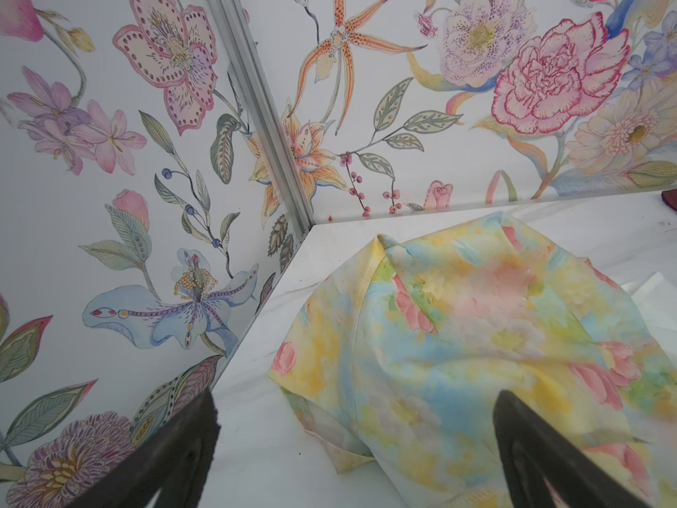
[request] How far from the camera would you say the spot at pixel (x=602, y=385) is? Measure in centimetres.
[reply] Approximately 14.9 centimetres.
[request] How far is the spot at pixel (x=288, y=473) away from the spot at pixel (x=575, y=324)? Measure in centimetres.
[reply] Approximately 24.6 centimetres.
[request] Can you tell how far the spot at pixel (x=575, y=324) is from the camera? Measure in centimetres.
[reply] Approximately 19.7 centimetres.
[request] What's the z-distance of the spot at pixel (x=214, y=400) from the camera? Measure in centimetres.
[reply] Approximately 31.5 centimetres.
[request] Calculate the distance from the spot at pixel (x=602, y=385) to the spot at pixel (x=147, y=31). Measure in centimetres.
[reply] Approximately 51.5 centimetres.
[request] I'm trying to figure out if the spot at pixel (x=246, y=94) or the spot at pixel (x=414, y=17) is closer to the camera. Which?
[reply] The spot at pixel (x=414, y=17).
